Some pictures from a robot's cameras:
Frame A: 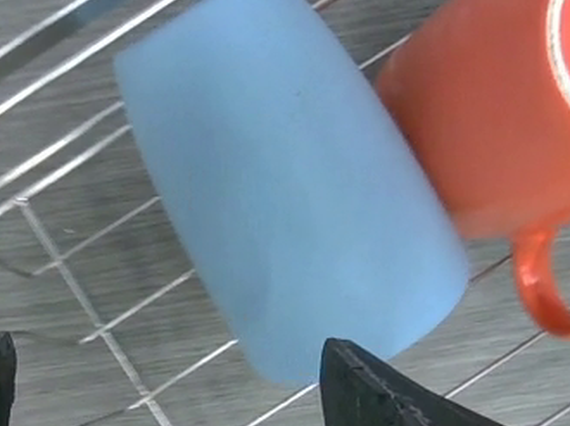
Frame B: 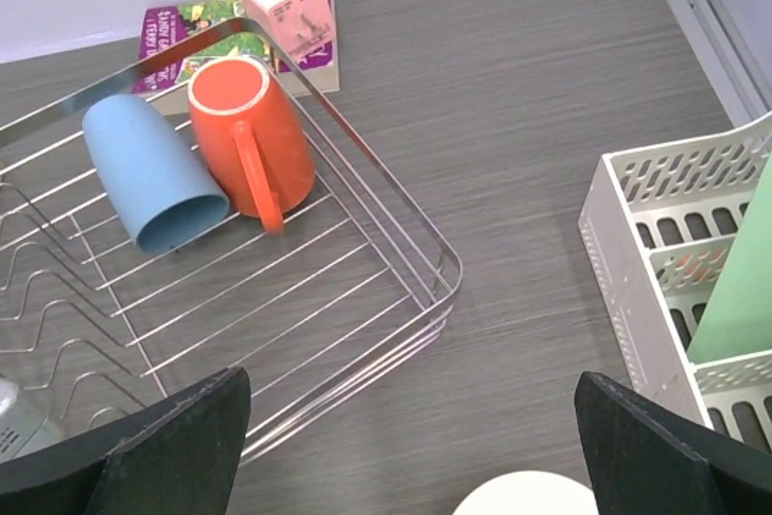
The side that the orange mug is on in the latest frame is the left.
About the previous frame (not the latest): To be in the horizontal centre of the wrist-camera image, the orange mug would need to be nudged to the left.
